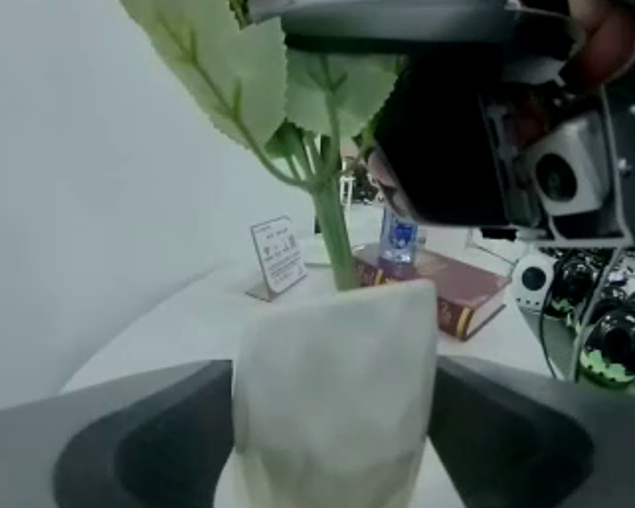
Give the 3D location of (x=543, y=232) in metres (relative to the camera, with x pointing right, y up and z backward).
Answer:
(0.104, 0.007, -0.116)

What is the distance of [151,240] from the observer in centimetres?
42.5

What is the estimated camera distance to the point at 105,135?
319mm

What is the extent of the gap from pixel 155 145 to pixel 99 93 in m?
0.11

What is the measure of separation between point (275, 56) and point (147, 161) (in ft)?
1.29

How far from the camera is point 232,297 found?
0.47 m

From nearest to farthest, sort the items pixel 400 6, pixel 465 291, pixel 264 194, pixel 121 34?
1. pixel 400 6
2. pixel 121 34
3. pixel 465 291
4. pixel 264 194

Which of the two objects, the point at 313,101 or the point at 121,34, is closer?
the point at 313,101

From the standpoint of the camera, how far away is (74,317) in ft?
1.07

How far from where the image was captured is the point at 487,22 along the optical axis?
7.4 centimetres

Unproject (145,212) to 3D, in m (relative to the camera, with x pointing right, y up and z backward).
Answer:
(-0.255, 0.056, -0.405)

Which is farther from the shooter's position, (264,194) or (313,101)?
(264,194)

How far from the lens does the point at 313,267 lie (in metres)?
0.62

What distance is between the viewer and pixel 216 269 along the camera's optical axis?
56.8cm

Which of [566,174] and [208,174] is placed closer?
[566,174]

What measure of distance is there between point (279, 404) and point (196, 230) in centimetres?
49.5

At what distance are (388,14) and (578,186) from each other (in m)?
0.10

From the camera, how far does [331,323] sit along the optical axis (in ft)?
0.21

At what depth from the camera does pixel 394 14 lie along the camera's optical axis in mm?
76

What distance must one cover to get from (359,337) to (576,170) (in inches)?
4.10

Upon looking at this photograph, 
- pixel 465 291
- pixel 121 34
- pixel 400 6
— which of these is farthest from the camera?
pixel 465 291

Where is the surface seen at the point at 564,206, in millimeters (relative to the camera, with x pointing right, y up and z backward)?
(99, 16, -96)

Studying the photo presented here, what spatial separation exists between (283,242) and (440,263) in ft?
0.99
